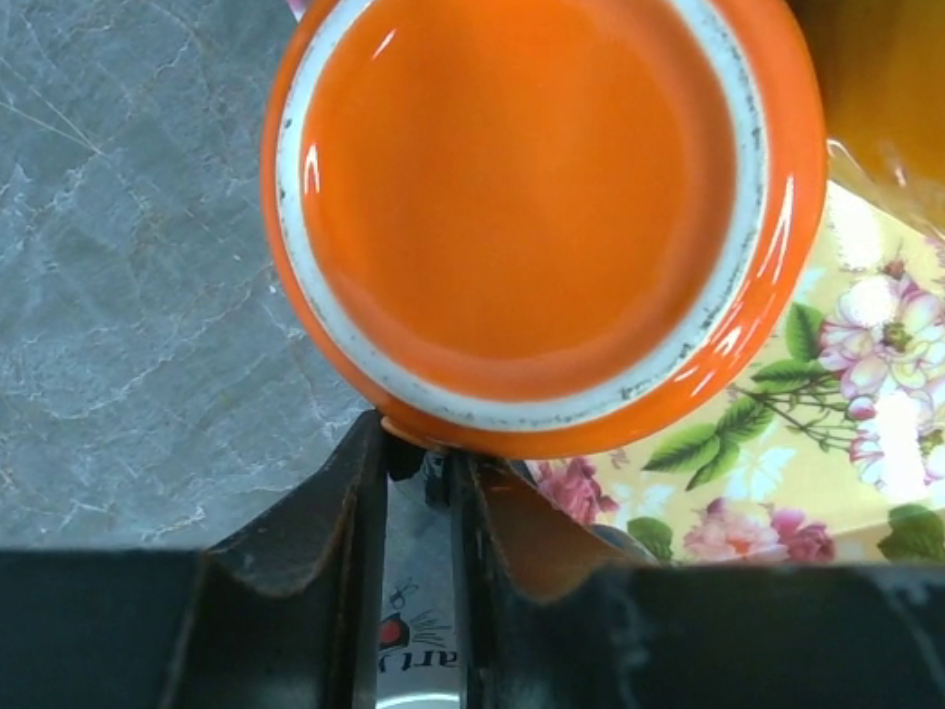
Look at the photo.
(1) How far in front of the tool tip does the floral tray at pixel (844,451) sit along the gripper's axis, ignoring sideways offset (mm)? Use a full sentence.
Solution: The approach depth from the fingertips to the floral tray at pixel (844,451) is about 25 mm.
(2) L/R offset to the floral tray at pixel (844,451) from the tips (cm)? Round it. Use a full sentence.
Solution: I need to move sideways to line up with the floral tray at pixel (844,451), and the move is 13 cm right.
